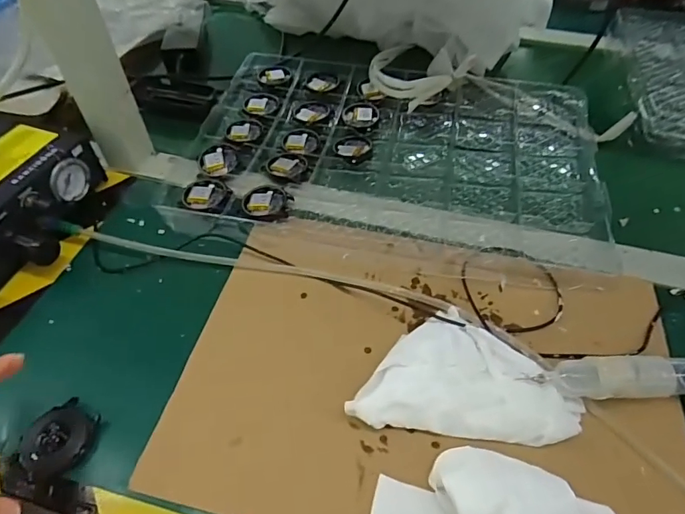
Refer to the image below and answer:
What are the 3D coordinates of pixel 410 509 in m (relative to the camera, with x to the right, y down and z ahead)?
(0.043, 0.160, 0.290)

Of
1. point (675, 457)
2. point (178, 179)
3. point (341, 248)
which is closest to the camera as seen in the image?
point (675, 457)

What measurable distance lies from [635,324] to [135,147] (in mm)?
509

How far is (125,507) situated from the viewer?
0.986ft

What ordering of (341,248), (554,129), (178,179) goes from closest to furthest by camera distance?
(341,248)
(178,179)
(554,129)

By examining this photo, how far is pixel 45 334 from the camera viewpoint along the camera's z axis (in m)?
0.38

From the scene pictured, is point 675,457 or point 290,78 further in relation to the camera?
point 290,78

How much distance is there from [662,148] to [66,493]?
2.296 ft

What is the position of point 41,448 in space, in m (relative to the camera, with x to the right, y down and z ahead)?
(-0.206, 0.131, 0.313)

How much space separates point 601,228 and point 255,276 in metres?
0.32

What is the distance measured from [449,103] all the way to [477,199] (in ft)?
0.53

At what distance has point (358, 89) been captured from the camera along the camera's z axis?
0.59 meters

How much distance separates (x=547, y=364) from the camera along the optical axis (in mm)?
342

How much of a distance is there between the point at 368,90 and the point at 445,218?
9.04 inches

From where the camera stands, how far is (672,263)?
420 millimetres

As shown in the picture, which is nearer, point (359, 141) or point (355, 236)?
point (355, 236)

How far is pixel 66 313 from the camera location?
0.39 m

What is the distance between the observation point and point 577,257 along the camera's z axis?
0.42 metres

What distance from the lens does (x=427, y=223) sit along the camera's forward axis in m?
0.45

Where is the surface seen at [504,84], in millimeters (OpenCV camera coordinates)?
(209, -223, 590)

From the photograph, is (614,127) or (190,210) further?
(614,127)

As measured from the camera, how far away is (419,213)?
459 millimetres

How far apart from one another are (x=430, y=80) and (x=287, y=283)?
1.032 feet
